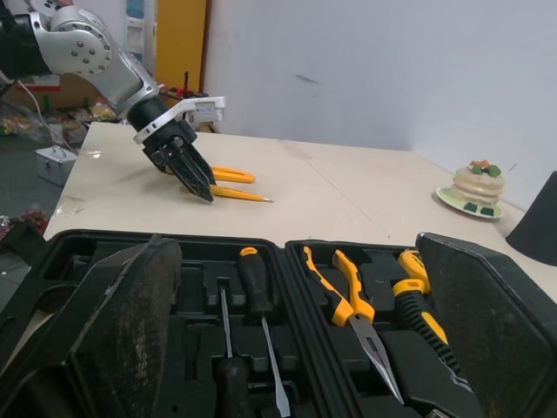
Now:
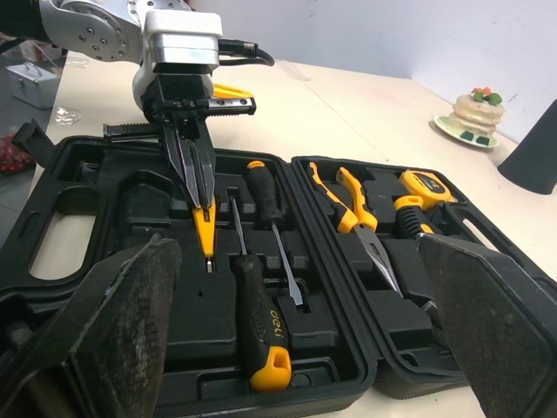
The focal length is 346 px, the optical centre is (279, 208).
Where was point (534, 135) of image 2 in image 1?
[538, 206]
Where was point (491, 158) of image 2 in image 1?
[498, 229]
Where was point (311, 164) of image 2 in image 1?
[305, 248]
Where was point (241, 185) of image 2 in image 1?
[232, 274]
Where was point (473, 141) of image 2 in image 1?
[478, 212]
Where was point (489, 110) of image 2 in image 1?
[489, 181]
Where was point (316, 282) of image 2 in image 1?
[305, 387]
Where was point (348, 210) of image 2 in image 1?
[343, 299]
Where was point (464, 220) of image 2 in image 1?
hidden
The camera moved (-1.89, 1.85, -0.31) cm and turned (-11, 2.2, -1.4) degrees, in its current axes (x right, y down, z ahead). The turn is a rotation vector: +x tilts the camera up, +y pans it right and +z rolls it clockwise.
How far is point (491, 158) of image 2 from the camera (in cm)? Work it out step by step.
Match in image 1: (498, 229)
Lens distortion: small
With the camera's turn undone = (498, 229) rotated by (11, -2.2, 1.4) degrees = (481, 168)
Disparity in x = 481 - 491 = -10 px
Pixels from centre = 481 - 279 = 202 px
Depth = (focal length * move right - pixels from centre * move ahead) / disparity = (346 * (-1.89) - 202 * (-0.31)) / (-10) = (-653.94 - (-62.62)) / (-10) = -591.32 / (-10) = 59.1 cm
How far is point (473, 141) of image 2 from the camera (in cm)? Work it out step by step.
Match in image 1: (478, 212)
Lens distortion: small
With the camera's turn undone = (478, 212) rotated by (11, -2.2, 1.4) degrees = (464, 150)
Disparity in x = 464 - 473 = -9 px, too small to triangulate
Estimated depth ~ 60.2 cm
